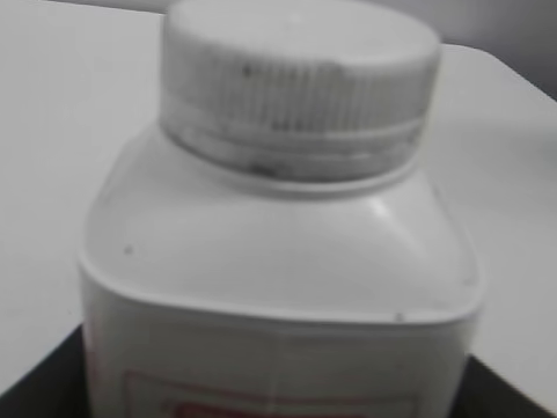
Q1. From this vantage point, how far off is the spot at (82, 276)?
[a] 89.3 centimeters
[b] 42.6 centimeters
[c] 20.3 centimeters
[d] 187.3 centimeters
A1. c

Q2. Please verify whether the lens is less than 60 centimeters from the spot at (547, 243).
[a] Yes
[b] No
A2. a

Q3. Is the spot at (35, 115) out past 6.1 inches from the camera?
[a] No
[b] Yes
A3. b

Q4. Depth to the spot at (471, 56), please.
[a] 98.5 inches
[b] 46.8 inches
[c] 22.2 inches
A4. c

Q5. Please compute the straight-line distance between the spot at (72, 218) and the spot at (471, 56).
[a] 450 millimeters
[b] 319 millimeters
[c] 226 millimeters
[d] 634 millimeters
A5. a

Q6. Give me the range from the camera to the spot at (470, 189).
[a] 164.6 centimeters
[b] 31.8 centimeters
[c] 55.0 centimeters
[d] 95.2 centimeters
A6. b

